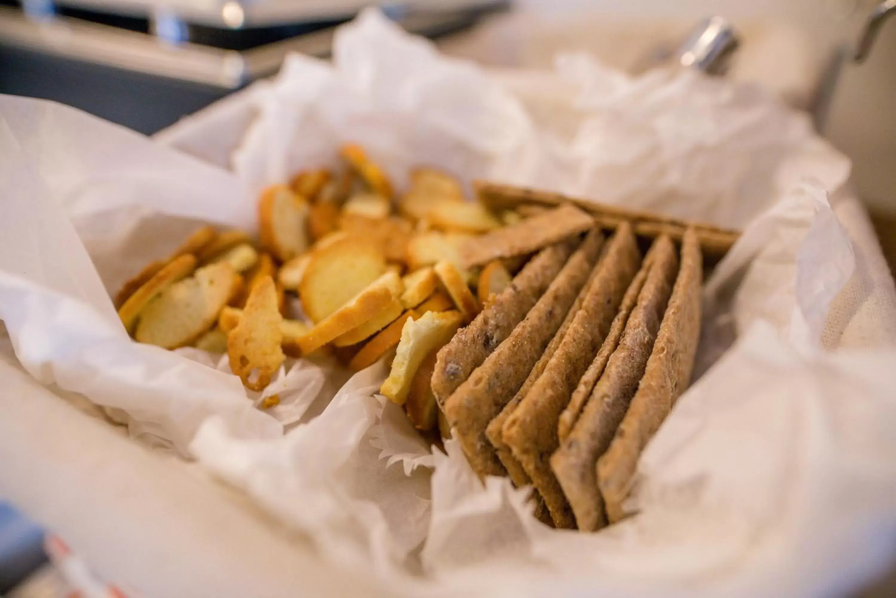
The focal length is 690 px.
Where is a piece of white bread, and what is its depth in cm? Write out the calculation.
Location: (257, 338)
Endpoints: (251, 389), (266, 276)
Apparent span = √((266 - 251)² + (389 - 276)²) = 114 px
Physical span ≈ 4.1 cm
Distance = focal length · physical span / apparent span = 690 · 4.1 / 114 = 24.8 cm
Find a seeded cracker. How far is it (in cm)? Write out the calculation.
Location: (567, 373)
Endpoints: (532, 480), (626, 222)
Apparent span = √((626 - 532)² + (480 - 222)²) = 275 px
Physical span ≈ 8.2 cm
Distance = focal length · physical span / apparent span = 690 · 8.2 / 275 = 20.6 cm
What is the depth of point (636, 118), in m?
0.340
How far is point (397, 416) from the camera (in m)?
0.237
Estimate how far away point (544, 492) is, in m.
0.194
